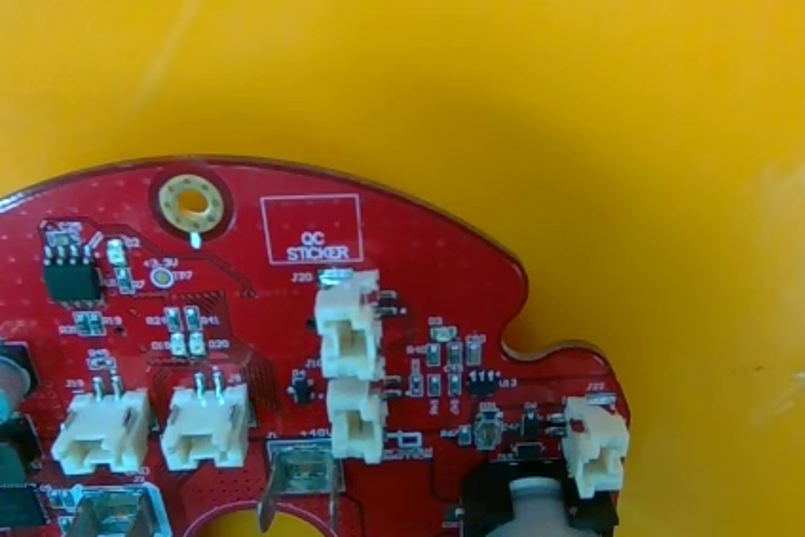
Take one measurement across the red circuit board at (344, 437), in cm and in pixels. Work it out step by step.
True size: about 6.0 cm
Edges: (37, 437), (559, 437)
Size in pixels = 559 - 37 = 522 px
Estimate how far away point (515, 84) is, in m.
0.08
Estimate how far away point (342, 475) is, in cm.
8.9
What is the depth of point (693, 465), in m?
0.10
